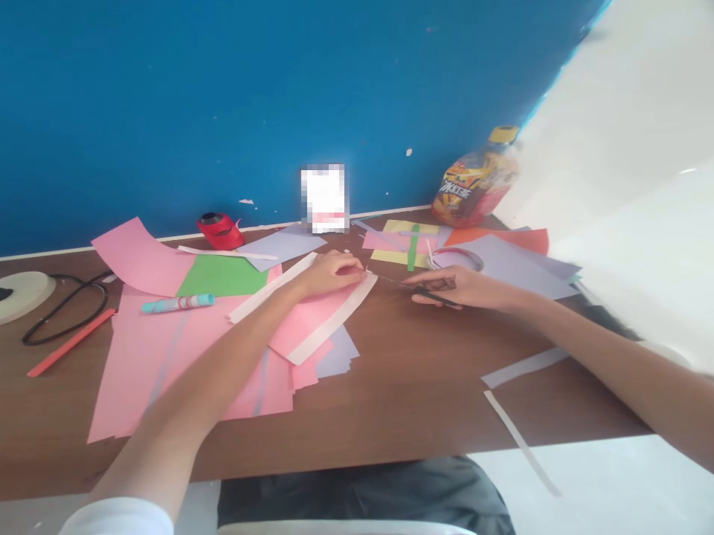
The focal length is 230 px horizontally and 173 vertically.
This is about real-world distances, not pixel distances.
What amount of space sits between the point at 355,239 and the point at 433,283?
0.188 m

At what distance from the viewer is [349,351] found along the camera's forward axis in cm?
31.5

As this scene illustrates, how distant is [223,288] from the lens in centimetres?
37.0

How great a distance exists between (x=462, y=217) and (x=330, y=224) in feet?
0.793

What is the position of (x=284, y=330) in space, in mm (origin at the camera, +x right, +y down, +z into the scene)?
(-104, 121, 321)

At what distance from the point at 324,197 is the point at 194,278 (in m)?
0.316

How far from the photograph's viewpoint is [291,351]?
30.0cm

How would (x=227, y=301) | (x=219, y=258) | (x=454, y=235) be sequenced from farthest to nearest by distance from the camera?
(x=454, y=235) → (x=219, y=258) → (x=227, y=301)

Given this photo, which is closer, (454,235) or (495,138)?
(495,138)

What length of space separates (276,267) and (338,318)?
0.563ft

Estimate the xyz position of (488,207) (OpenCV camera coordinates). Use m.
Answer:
(0.221, -0.138, 0.450)

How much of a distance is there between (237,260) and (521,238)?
51.3 centimetres

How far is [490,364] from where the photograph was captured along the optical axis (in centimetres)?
31.9

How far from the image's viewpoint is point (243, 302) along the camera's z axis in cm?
34.9

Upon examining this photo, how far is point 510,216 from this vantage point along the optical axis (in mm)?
490

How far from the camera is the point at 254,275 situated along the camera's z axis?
39.7 centimetres

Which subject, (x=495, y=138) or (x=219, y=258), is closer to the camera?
(x=495, y=138)

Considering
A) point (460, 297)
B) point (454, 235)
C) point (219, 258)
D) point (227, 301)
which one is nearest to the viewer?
point (460, 297)

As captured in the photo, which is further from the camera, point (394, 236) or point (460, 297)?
point (394, 236)

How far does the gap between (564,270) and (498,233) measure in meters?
0.121

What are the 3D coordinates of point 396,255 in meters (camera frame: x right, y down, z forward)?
(0.068, -0.030, 0.447)

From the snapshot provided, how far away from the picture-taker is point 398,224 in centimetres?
51.1

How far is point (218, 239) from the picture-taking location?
39.8cm
